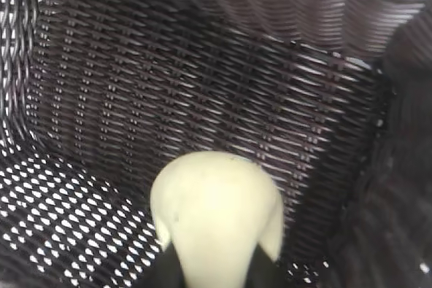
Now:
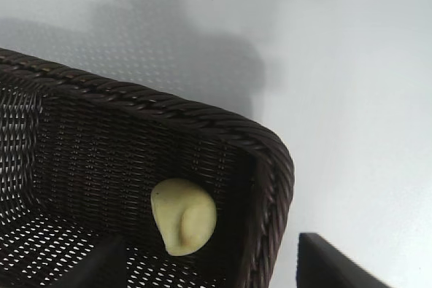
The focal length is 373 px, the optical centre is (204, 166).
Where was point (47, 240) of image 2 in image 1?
[43, 193]
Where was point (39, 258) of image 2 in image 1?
[30, 218]
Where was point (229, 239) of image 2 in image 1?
[320, 213]
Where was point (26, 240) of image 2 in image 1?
[12, 190]
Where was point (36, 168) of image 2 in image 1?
[31, 87]
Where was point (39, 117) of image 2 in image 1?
[38, 8]
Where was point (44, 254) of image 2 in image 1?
[37, 213]
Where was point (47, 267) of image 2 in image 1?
[43, 234]
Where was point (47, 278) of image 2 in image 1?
[40, 251]
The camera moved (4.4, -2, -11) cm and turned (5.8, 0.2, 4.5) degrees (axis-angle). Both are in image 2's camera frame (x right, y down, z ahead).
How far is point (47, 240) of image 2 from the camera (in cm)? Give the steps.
Same point in image 1: (43, 193)
Lens distortion: small
Without the rotation = (43, 193) rotated by (-5.8, -0.2, -4.5) degrees = (43, 244)
Disparity in x = 43 - 47 = -4 px, too small to triangulate
Depth ≈ 33.4 cm
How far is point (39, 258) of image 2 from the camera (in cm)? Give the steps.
Same point in image 1: (30, 218)
Lens distortion: small
Without the rotation = (30, 218) rotated by (-5.8, -0.2, -4.5) degrees = (31, 271)
Disparity in y = 271 - 258 = 13 px
Pixels from centre = 271 - 166 = 105 px
Depth = (focal length * move down - pixels from centre * move ahead) / disparity = (373 * (-2) - 105 * (-11)) / 13 = (-746 - (-1155)) / 13 = 409 / 13 = 31.5 cm
